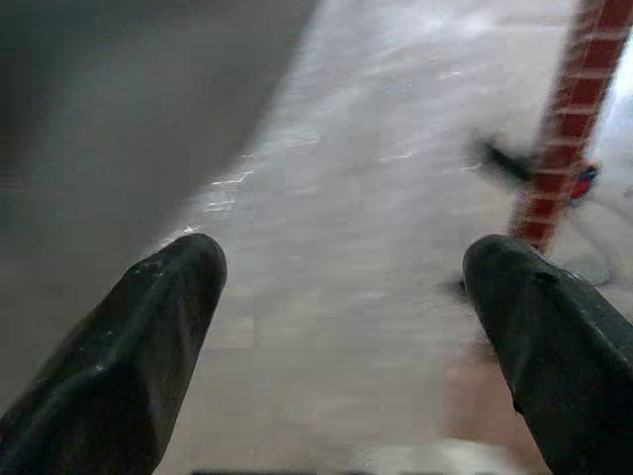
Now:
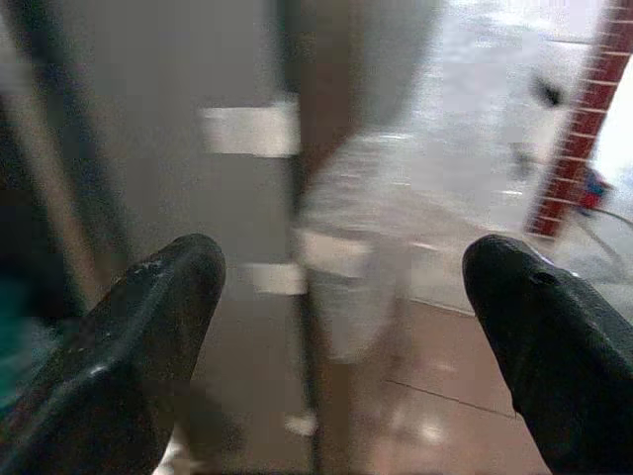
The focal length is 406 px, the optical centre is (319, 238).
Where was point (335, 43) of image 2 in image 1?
out of view
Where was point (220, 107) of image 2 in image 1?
out of view
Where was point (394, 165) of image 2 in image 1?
out of view
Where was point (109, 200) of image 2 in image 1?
out of view
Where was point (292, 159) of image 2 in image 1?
out of view
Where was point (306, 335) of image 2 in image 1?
out of view
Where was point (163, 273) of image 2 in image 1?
on the gripper
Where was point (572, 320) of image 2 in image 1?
on the gripper
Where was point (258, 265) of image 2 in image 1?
out of view
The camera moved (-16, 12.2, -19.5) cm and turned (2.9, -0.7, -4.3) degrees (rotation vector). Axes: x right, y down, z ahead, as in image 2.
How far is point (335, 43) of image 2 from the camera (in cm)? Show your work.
Match in image 1: out of view, so can't triangulate
Depth by eye ≈ 24.5 cm
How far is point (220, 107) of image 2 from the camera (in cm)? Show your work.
Match in image 1: out of view, so can't triangulate
Depth by eye ≈ 29.3 cm
